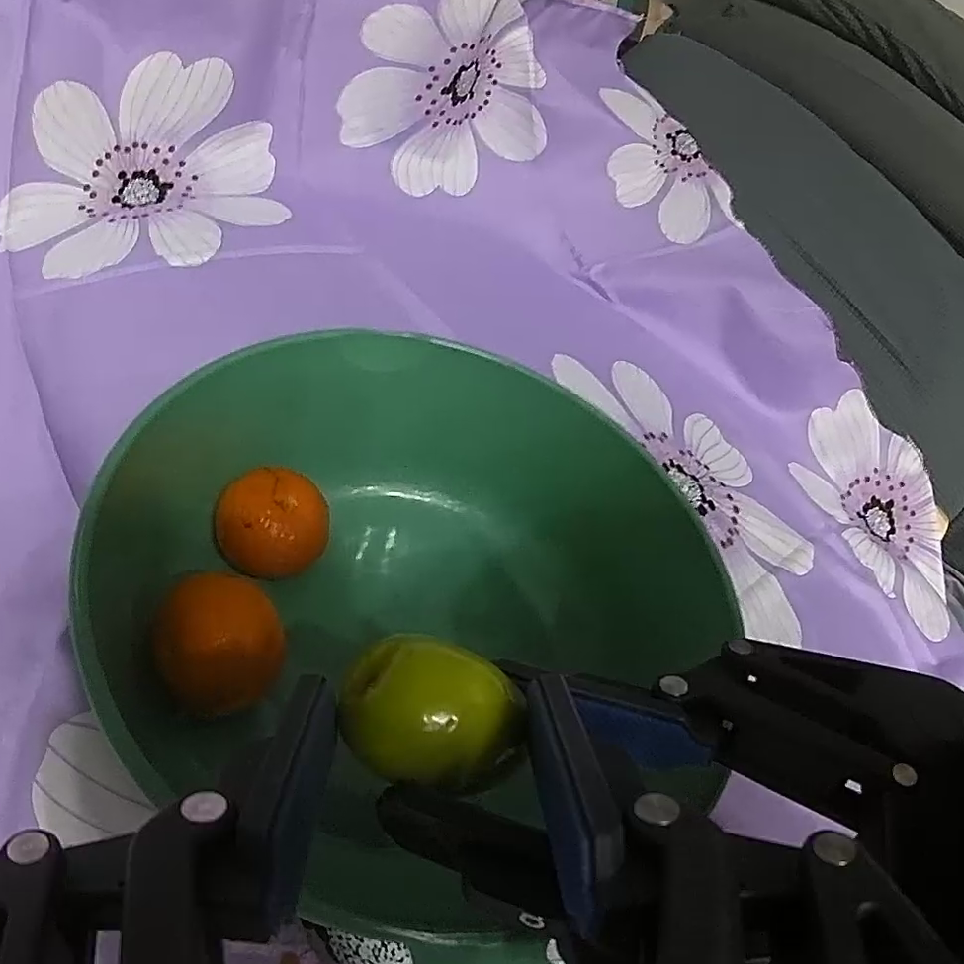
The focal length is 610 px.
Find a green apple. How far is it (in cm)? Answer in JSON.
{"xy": [427, 717], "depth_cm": 10.8}
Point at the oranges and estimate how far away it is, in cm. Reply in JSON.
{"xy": [219, 643], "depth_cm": 17.0}
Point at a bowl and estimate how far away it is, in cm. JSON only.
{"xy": [437, 361], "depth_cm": 23.1}
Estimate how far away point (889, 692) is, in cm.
12.0
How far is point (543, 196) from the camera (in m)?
0.544
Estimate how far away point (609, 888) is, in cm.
6.7
